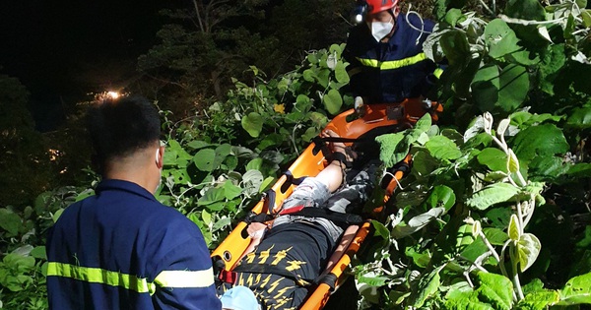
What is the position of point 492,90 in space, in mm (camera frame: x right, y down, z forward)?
(559, -185, 1562)

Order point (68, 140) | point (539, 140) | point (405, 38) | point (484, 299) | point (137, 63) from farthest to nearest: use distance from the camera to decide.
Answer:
point (137, 63), point (68, 140), point (405, 38), point (539, 140), point (484, 299)

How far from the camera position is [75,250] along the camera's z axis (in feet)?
4.59

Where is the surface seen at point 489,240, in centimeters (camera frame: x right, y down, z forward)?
(44, 19, 125)

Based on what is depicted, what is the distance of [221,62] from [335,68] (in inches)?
120

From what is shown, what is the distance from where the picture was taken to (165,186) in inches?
129

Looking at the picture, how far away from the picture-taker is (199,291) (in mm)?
1343

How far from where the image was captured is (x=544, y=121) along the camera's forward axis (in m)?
1.63

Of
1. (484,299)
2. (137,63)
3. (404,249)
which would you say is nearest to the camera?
(484,299)

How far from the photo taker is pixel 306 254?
2.15 meters

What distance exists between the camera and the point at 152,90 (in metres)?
7.07

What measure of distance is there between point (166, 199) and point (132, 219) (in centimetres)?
178

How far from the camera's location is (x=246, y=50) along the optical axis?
6.65m

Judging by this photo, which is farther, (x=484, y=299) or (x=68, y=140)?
(x=68, y=140)

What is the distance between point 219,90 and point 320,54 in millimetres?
2417

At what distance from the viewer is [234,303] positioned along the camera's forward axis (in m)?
1.78

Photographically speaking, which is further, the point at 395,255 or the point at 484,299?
the point at 395,255

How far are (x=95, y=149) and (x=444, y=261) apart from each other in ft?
3.06

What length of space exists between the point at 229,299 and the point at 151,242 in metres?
0.58

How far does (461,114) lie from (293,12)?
518cm

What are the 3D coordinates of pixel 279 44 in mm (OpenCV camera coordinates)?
(-208, -1415, 7047)

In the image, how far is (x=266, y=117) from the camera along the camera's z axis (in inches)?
148
